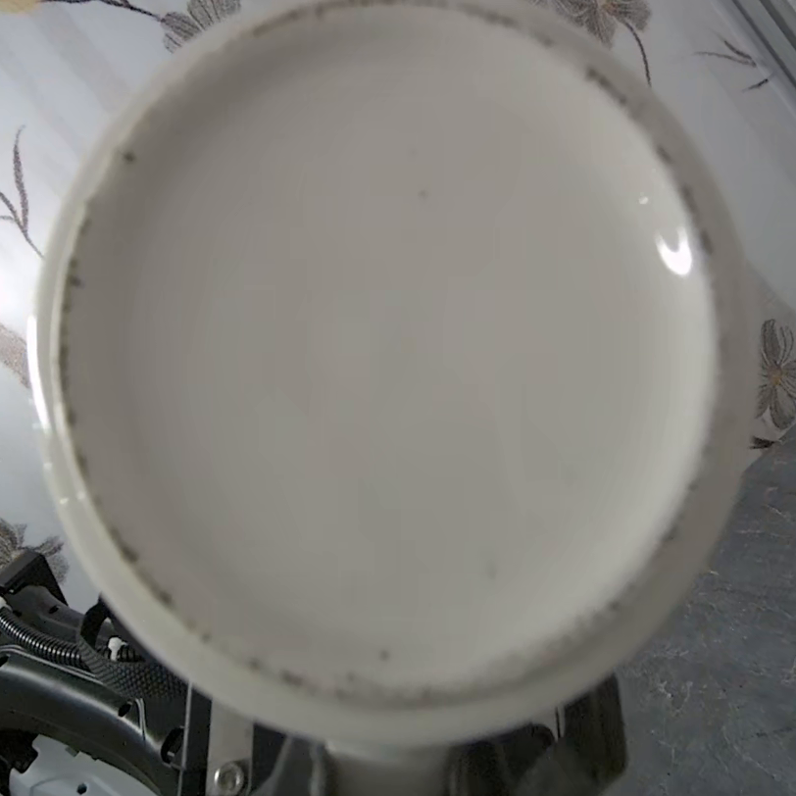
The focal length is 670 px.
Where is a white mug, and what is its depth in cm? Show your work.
Pixel: (360, 207)
Edges: (159, 658), (629, 71)
Span in the image = √((629 − 159)² + (658 − 71)²) = 752 px
Real span ≈ 7.0 cm
Distance from the camera = focal length × real span / span in the image = 670 × 7.0 / 752 = 6.2 cm
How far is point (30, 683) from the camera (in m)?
0.34
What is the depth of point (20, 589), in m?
0.41
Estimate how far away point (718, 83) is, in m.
0.71
